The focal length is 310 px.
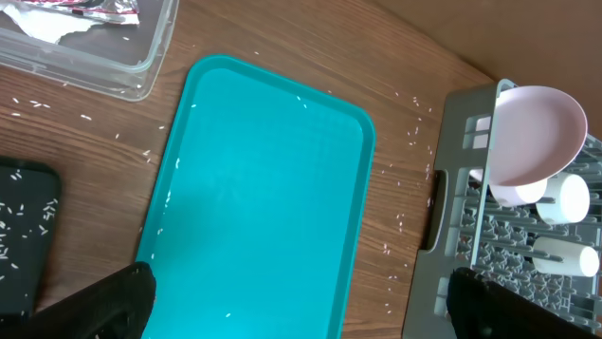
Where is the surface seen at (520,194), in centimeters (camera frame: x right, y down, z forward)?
(39.5, 4.4, 54.6)

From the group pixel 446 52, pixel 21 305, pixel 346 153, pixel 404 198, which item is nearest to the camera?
pixel 21 305

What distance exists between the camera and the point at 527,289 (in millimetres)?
652

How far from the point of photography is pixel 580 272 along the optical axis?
0.580 meters

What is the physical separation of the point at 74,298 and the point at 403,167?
0.541 metres

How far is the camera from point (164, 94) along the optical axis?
394mm

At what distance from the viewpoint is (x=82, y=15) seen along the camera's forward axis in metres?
0.339

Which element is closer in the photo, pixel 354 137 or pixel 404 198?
pixel 354 137

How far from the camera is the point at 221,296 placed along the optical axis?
1.343 feet

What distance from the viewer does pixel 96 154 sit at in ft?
1.181

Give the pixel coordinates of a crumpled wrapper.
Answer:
[84,9]

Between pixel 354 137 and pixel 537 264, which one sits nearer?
pixel 354 137

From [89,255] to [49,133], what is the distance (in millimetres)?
145

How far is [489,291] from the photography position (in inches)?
2.98

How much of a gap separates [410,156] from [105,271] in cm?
49.8

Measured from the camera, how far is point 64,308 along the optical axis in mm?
64

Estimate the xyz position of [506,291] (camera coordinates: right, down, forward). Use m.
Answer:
(0.050, 0.030, 0.074)

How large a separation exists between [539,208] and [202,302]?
671 millimetres
